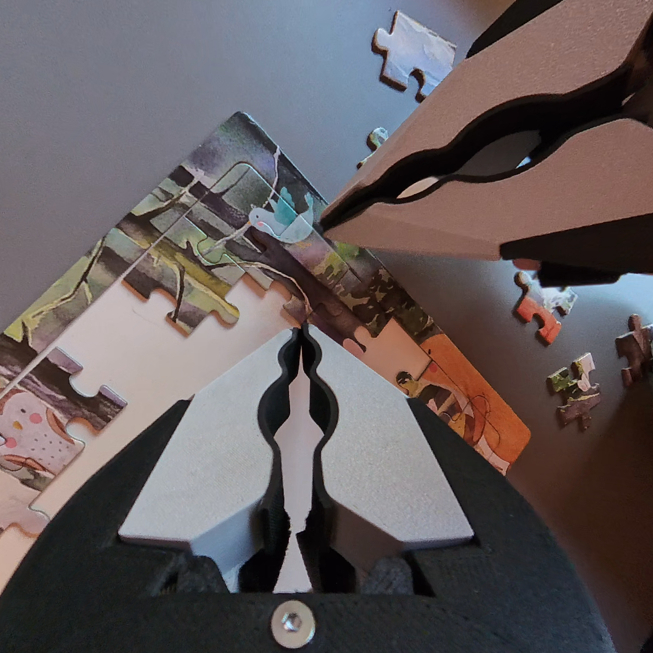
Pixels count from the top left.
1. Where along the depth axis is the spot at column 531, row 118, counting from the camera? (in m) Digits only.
0.121
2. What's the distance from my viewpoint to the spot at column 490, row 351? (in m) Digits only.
0.202
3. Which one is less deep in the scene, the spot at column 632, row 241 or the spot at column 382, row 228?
spot at column 632, row 241
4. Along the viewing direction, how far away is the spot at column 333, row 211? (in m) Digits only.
0.146
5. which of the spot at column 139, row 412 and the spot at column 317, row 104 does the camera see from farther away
spot at column 317, row 104
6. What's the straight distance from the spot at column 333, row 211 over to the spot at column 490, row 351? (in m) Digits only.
0.115
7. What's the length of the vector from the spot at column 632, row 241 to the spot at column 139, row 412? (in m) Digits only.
0.161
